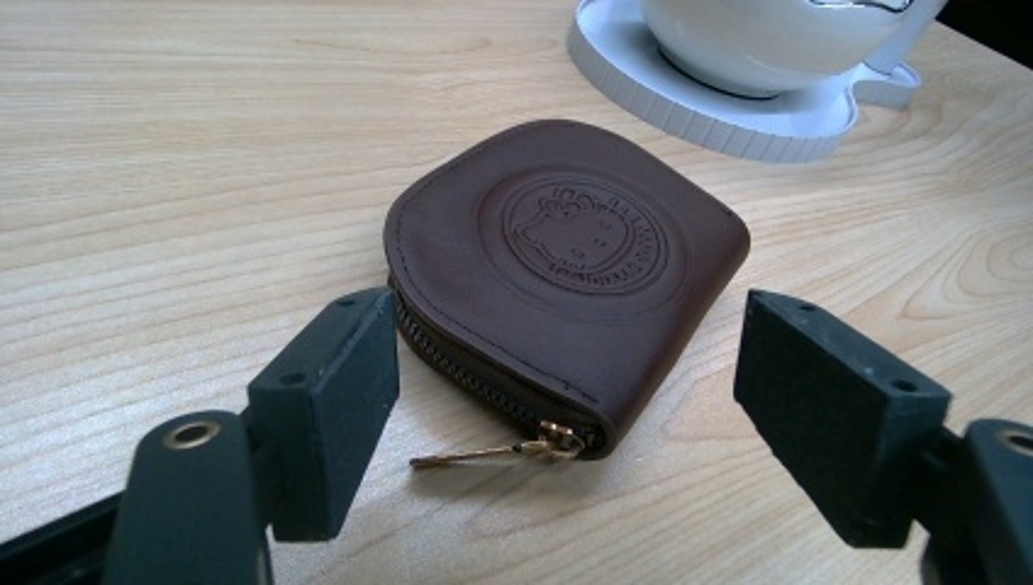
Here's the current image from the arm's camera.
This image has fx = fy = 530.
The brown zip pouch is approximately 8.5 centimetres in width.
